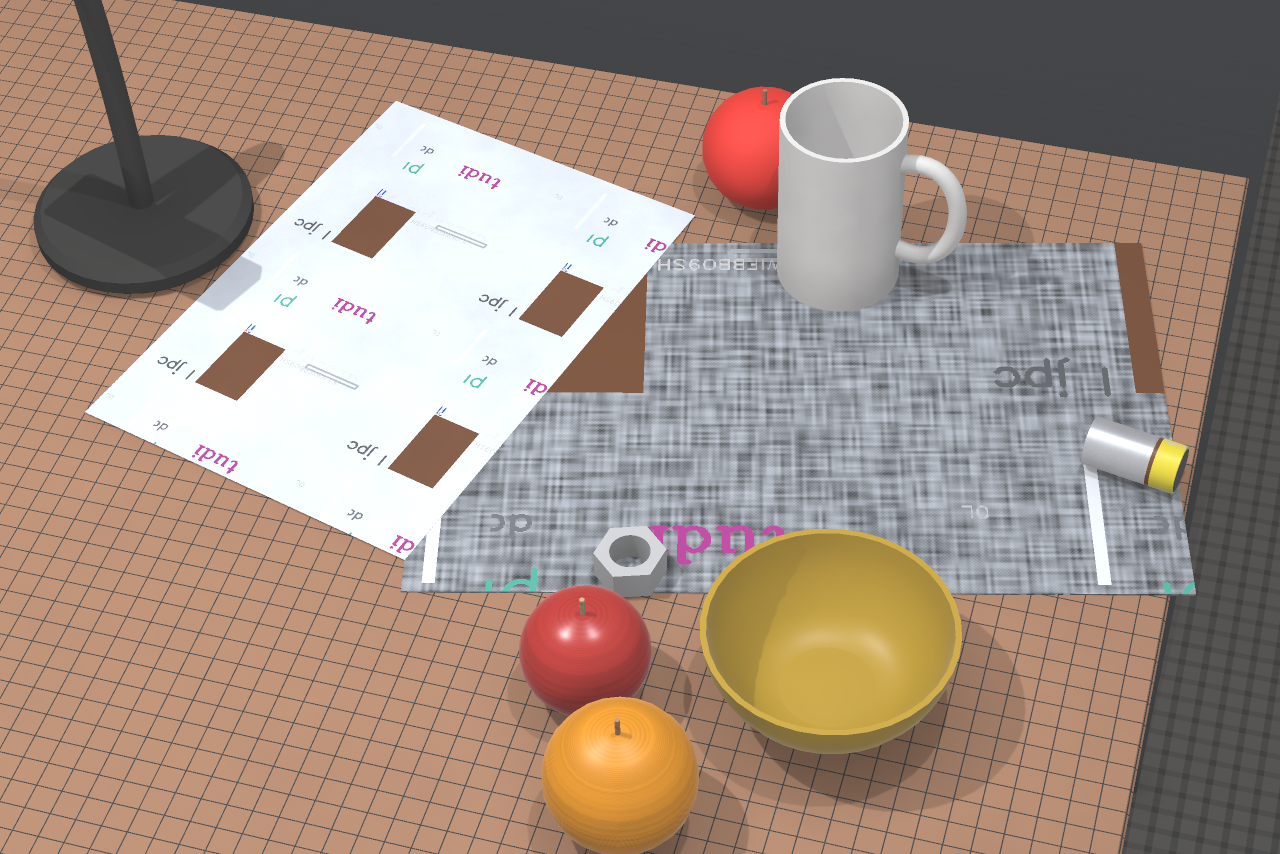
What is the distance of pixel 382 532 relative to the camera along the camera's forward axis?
4.335 ft

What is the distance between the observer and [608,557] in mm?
1284

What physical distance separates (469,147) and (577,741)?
1.600 ft

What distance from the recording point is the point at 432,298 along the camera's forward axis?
143.7cm

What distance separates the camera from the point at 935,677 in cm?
121.9

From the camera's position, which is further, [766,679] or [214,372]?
[214,372]

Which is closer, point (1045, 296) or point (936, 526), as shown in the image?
point (936, 526)

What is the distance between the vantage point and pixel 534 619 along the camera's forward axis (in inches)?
47.95

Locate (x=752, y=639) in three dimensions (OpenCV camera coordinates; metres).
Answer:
(0.055, 0.104, 1.253)

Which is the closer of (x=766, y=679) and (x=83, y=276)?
(x=766, y=679)

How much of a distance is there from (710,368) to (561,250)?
0.416 ft

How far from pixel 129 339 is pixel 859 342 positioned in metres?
0.405

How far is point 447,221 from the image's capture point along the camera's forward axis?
1.480 meters

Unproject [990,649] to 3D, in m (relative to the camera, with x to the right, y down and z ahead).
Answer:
(0.173, 0.110, 1.262)

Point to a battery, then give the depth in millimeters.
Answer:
(1134,455), 1314 millimeters

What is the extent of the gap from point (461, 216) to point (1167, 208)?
1.338 feet

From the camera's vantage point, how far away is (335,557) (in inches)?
51.68

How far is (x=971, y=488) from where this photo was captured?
1332 millimetres
